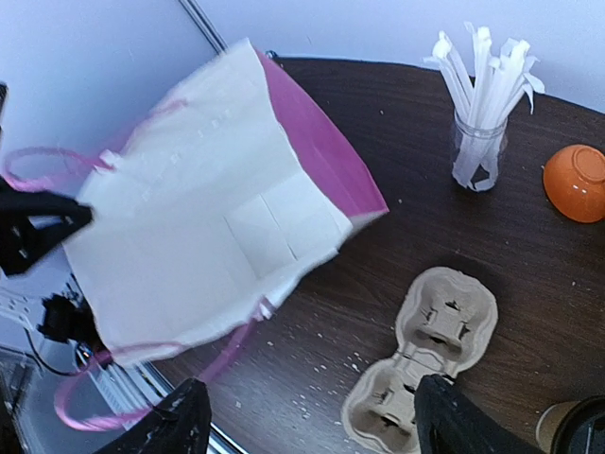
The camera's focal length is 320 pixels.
Which one are the fingertips closer to: the beige pulp cup carrier at (x=448, y=314) or the orange bowl at (x=574, y=172)? the beige pulp cup carrier
